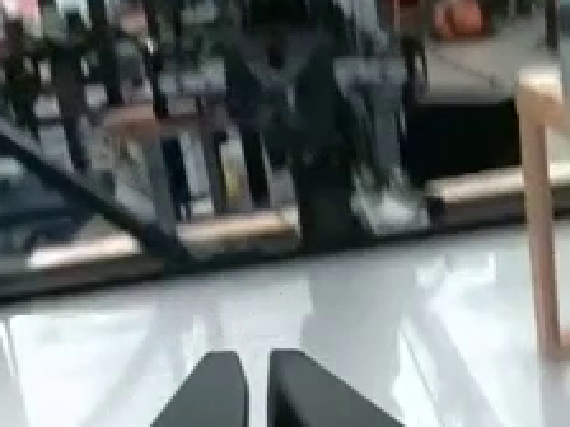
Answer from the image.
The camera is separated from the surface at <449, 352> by 549 mm.
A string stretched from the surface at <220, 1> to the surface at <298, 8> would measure 56 mm.
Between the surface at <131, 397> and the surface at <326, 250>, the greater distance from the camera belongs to the surface at <326, 250>.
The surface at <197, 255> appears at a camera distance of 776 mm.
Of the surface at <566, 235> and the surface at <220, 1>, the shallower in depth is the surface at <220, 1>.
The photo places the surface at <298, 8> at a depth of 591 mm.
